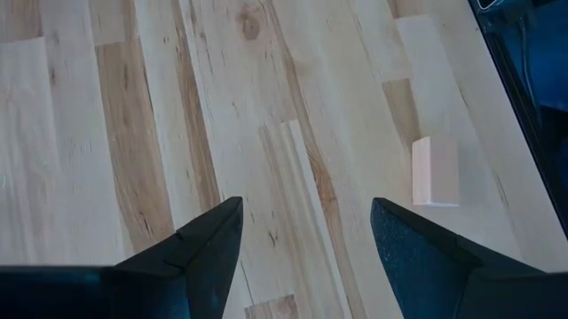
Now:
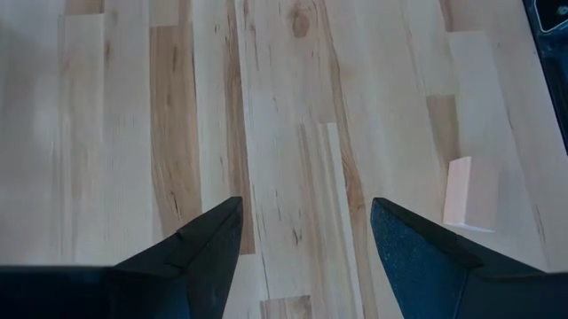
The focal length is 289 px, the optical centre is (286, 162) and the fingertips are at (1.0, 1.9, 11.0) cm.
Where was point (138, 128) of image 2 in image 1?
[97, 152]
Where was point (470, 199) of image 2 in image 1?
[434, 177]
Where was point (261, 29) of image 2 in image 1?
[211, 36]
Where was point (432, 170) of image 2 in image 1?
[396, 154]
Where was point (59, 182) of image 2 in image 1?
[17, 220]
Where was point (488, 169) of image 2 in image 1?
[447, 146]
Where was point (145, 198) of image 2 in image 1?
[112, 222]
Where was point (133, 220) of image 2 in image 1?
[103, 246]
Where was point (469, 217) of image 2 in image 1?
[435, 195]
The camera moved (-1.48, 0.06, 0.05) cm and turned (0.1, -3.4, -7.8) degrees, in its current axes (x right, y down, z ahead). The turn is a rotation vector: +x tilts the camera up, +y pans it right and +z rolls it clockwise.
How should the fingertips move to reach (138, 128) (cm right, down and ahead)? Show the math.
Same point in image 1: (97, 152)
Lens distortion: small, but the parallax is too slight for a reliable depth
Depth ≈ 26.3 cm
Right of the camera = (x − centre x) × depth / focal length = (138 − 286) × 26.3 / 289 = -13.5 cm
Down from the camera = (y − centre y) × depth / focal length = (128 − 162) × 26.3 / 289 = -3.1 cm
Offset = (right, down, depth) − fingertips = (-13.5, -3.1, 26.3) − (1.0, 1.9, 11.0) = (-14.5, -5.0, 15.3) cm
Is that point where the fingertips would close? no
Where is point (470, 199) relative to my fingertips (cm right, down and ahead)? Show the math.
Same point in image 1: (434, 177)
Lens distortion: small, but the parallax is too slight for a reliable depth
Depth ≈ 23.6 cm
Right of the camera ≈ 15.2 cm
Down from the camera ≈ 3.1 cm
Offset = (right, down, depth) − fingertips = (15.2, 3.1, 23.6) − (1.0, 1.9, 11.0) = (14.2, 1.2, 12.6) cm
Is that point where the fingertips would close? no
